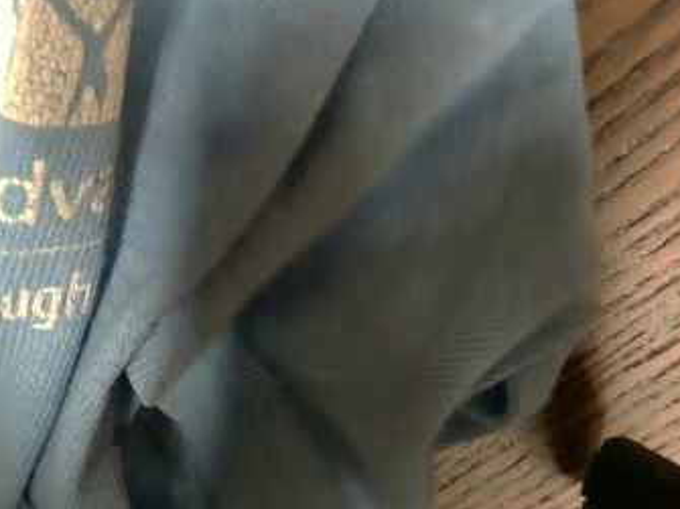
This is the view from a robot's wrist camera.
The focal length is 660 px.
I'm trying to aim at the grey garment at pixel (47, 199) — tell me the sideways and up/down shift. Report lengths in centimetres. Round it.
Lining up the fingers on the grey garment means moving them 2 centimetres left and 4 centimetres up.
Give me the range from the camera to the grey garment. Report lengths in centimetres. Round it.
Measured from the camera, the grey garment is 7 centimetres away.
